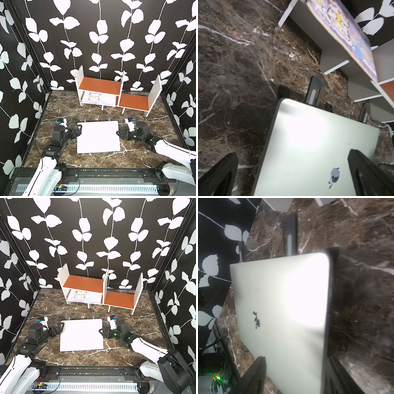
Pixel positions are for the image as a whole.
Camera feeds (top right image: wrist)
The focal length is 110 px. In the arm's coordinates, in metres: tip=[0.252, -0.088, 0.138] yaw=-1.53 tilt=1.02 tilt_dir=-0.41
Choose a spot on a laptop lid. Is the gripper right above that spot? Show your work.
Laptop lid: at (305, 144)
Spot straight below the gripper: (266, 154)
Error right in the picture ≈ 0.059 m
Error up in the picture ≈ 0.011 m
Picture right, in the arm's axes = (cos(yaw), sin(yaw)) = (cos(-1.53), sin(-1.53)) = (0.041, -0.999)
Picture up, in the arm's axes = (-sin(yaw), cos(yaw)) = (0.999, 0.041)
Move = error right × picture right + error up × picture up = 0.059 × (0.041, -0.999) + 0.011 × (0.999, 0.041) = (0.013, -0.058) m
Target = tip + move = (0.252, -0.088) + (0.013, -0.058) = (0.265, -0.146) m
Distance to move = √(0.013² + (-0.058)²) = 0.059 m
Lined up (within 0.02 m)? 0.059 ≥ 0.02, so no
